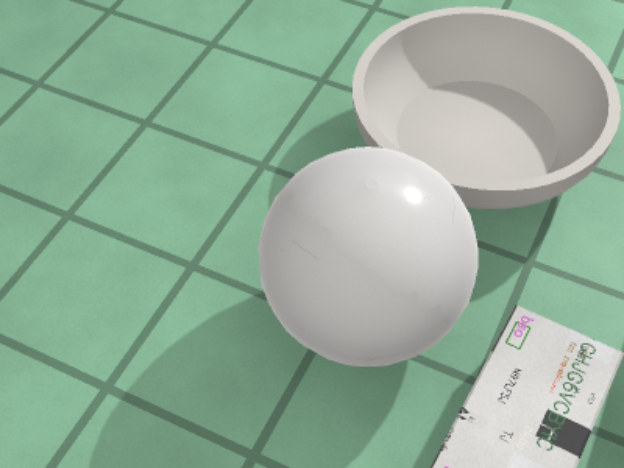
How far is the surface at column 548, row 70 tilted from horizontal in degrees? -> 55
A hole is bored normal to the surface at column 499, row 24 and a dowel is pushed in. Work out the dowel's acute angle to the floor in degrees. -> 8
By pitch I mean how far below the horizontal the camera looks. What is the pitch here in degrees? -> 52
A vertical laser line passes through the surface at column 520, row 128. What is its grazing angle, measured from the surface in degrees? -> 90
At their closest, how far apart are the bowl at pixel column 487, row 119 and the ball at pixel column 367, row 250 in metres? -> 0.008
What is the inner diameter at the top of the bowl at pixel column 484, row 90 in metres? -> 0.087
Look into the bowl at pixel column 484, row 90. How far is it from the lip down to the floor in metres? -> 0.023
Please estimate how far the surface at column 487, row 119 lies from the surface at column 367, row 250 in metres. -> 0.127
